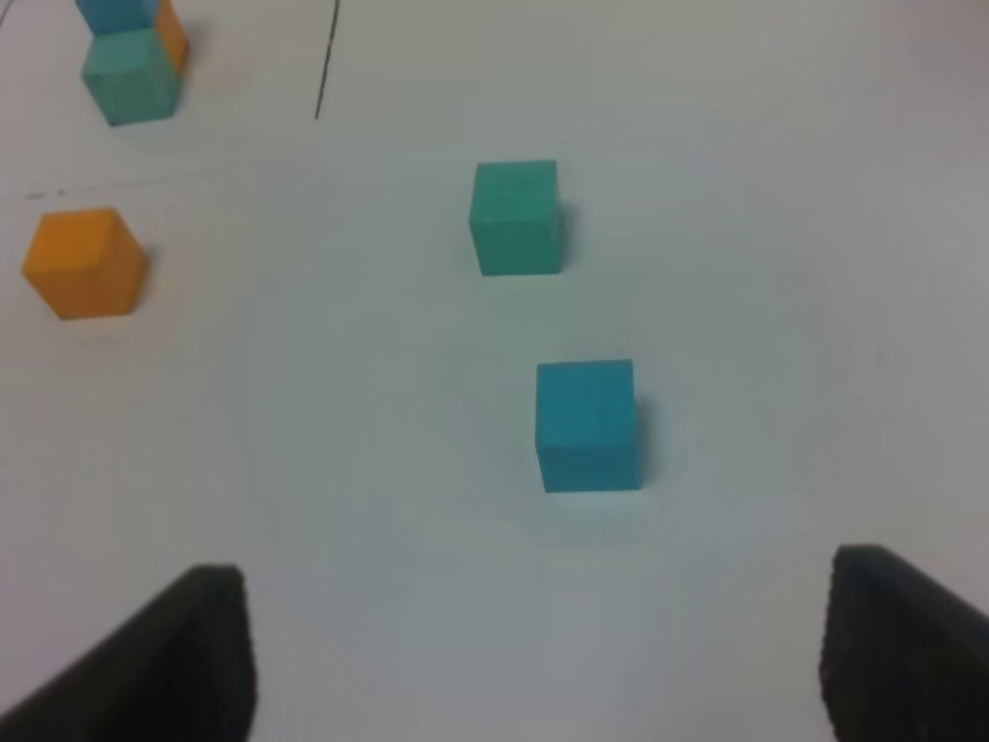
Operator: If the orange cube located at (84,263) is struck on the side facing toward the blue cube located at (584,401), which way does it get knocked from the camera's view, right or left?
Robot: Left
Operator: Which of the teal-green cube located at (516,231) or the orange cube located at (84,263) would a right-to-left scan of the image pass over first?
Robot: The teal-green cube
